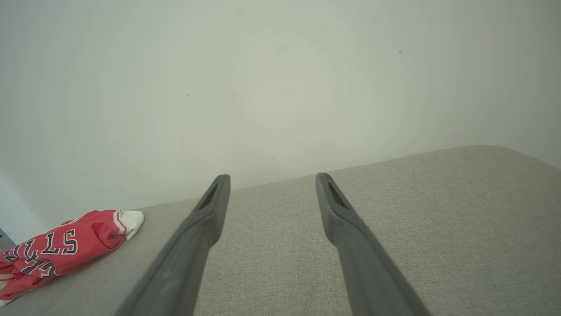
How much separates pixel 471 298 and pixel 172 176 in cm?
78.0

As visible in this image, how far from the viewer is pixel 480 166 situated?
358 millimetres

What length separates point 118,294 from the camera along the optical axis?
29.3 centimetres

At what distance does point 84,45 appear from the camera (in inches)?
24.24

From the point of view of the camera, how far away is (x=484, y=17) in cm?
48.2

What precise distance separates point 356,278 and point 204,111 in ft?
2.139

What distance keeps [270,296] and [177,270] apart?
0.697 feet

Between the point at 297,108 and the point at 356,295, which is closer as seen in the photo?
the point at 356,295

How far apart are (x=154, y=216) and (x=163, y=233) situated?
11.4 cm

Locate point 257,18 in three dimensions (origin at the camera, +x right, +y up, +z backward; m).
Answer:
(-0.054, 0.351, -0.541)

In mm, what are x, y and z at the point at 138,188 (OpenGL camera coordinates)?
(-513, -113, -779)

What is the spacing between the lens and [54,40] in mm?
618

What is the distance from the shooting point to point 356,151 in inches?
25.15

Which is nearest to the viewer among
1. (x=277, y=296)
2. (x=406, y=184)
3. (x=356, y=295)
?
(x=356, y=295)

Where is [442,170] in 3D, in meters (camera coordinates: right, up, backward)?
(0.285, -0.024, -0.369)

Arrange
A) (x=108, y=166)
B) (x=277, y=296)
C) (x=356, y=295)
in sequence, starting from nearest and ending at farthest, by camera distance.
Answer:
(x=356, y=295)
(x=277, y=296)
(x=108, y=166)

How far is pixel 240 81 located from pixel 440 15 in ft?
1.701

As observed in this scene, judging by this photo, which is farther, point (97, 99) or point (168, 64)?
point (97, 99)

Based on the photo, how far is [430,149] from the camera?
2.008 ft

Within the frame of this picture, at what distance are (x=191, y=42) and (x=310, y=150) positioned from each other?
0.450m

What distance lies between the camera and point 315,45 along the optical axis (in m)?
0.548

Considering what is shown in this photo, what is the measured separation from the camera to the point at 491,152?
0.400m

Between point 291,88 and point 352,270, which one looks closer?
point 352,270
